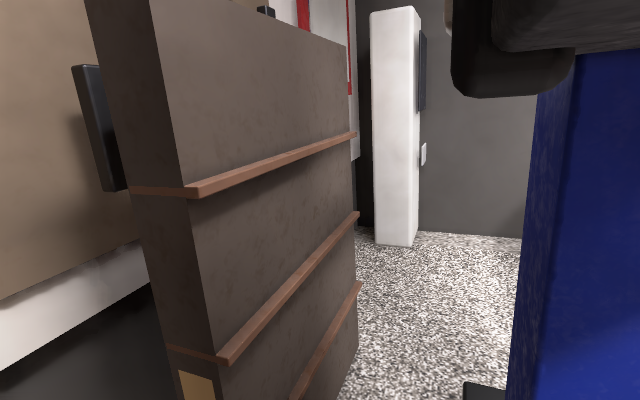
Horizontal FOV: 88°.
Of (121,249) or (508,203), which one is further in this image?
(508,203)

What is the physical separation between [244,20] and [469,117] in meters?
3.08

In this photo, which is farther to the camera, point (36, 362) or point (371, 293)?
point (371, 293)

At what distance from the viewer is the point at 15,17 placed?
2.851 ft

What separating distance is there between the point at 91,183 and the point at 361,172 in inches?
127.15

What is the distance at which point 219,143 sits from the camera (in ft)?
2.74

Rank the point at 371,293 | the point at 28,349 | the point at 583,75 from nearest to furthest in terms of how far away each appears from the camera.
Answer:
the point at 583,75, the point at 28,349, the point at 371,293

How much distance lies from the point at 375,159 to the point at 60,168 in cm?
274.4

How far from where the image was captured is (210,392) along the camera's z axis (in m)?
0.91

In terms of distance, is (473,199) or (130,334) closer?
(130,334)

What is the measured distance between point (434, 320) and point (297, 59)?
2006mm

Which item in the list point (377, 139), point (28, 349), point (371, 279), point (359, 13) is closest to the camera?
point (28, 349)

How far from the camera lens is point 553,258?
2.900ft

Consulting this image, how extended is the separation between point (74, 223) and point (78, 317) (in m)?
0.31

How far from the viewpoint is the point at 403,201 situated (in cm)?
337.4

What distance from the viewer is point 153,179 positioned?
0.76 meters

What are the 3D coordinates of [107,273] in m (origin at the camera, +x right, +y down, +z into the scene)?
(-0.743, 0.257, 1.162)

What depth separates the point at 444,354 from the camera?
2048 mm

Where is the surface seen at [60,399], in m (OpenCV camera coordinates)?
(-0.863, 0.663, 1.105)

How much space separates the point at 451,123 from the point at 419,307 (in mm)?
1996

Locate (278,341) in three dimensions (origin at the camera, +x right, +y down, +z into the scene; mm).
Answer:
(-145, 496, 1164)

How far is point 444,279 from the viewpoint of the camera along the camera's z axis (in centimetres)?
288.0

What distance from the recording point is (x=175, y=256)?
2.654 ft
